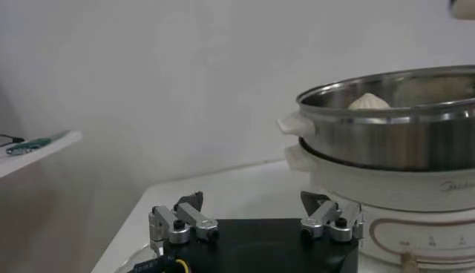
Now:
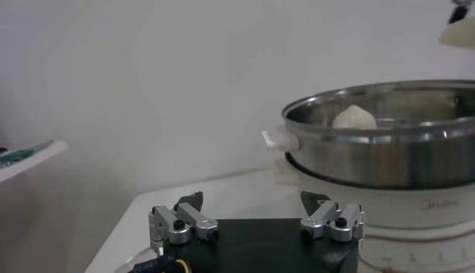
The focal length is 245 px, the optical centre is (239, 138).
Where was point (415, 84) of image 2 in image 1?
[431, 71]
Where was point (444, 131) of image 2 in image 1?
[465, 111]
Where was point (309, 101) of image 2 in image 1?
[323, 89]
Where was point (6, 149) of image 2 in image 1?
[23, 139]
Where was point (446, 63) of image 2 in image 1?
[463, 53]
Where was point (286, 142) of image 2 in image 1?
[301, 127]
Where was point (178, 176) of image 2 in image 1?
[189, 167]
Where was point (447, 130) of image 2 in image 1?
[469, 109]
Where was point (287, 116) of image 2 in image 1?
[302, 102]
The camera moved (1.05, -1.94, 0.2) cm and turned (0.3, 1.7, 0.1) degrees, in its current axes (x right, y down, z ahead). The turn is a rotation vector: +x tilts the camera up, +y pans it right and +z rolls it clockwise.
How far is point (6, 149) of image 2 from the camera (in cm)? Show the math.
Match in image 1: (23, 139)
Lens distortion: small
Corrected for the turn = (23, 139) rotated by (-0.3, -1.7, -0.1) degrees = (10, 141)
Shift in y = 141 - 149 = -8 px, too small to triangulate
Estimated depth ≈ 62.9 cm
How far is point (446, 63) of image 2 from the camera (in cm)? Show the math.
Match in image 1: (463, 53)
Lens distortion: small
Corrected for the turn = (463, 53) rotated by (-0.3, -1.7, -0.1) degrees = (449, 56)
Shift in y = 56 - 63 = -7 px, too small to triangulate
Estimated depth ≈ 66.5 cm
